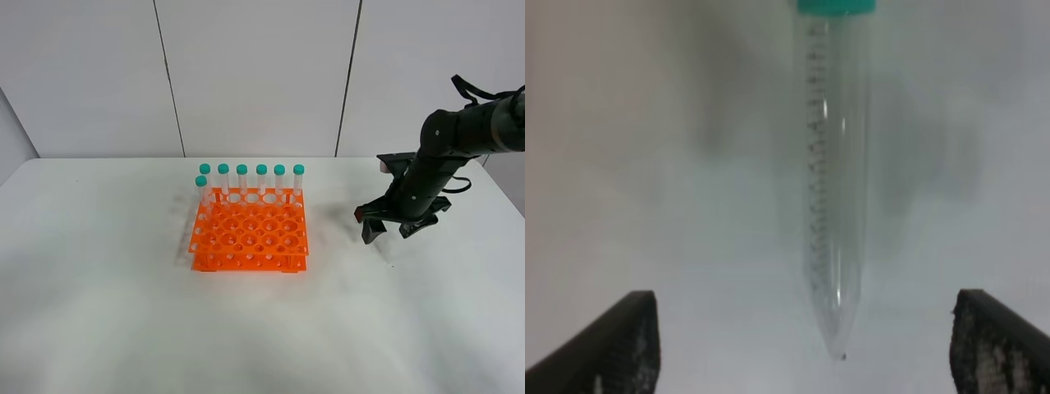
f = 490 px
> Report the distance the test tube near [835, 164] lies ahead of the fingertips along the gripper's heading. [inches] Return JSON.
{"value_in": 1.9}
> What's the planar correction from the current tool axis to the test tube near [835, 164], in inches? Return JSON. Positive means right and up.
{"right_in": 0.4, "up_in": 1.0}
